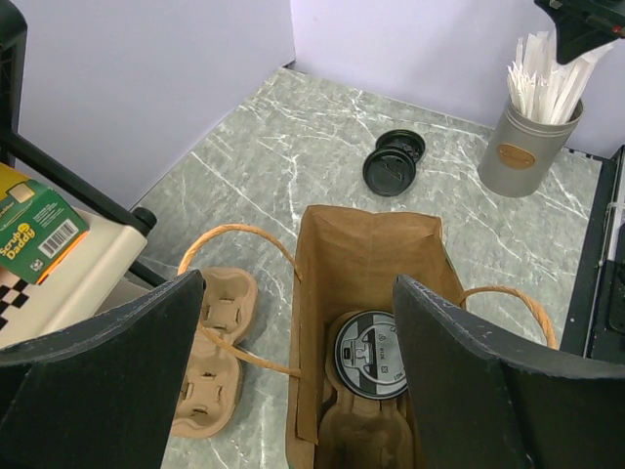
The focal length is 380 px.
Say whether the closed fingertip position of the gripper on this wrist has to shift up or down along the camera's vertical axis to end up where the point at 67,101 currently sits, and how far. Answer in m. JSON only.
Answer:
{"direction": "up", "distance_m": 0.205}

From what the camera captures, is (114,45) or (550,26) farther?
(550,26)

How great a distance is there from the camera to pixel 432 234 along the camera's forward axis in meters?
0.318

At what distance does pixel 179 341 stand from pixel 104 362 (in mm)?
46

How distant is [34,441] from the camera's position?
2.51 inches

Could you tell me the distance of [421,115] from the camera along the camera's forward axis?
787 millimetres

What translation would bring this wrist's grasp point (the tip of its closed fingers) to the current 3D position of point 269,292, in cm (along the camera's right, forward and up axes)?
(-5.8, 43.3, -6.7)

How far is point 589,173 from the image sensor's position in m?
0.675

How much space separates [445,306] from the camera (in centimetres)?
10.8

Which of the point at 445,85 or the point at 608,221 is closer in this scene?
the point at 608,221

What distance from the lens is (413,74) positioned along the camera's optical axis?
0.808 meters

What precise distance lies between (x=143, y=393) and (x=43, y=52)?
0.547 metres

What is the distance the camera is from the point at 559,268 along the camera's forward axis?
576 mm

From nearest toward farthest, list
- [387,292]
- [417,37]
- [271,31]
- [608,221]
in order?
1. [387,292]
2. [608,221]
3. [417,37]
4. [271,31]

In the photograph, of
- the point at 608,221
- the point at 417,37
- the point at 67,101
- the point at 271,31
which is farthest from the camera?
the point at 271,31

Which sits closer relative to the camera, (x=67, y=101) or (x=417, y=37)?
(x=67, y=101)

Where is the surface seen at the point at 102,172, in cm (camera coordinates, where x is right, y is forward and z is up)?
(-34.1, 61.8, 10.5)

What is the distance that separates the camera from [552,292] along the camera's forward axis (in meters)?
0.554

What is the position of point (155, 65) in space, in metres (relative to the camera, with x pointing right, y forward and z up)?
(-0.255, 0.621, 0.280)

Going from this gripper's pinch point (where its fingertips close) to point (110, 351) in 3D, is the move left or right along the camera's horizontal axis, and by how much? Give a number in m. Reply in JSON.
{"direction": "left", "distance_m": 0.038}

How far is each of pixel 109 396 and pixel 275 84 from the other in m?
0.878

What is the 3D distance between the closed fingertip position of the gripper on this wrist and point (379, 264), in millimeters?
231

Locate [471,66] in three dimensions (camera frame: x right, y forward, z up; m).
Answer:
(0.309, 0.733, 0.329)

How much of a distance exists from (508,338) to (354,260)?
0.289m

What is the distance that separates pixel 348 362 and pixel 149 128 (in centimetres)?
53.1

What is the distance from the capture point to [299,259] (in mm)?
297

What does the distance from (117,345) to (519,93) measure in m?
0.597
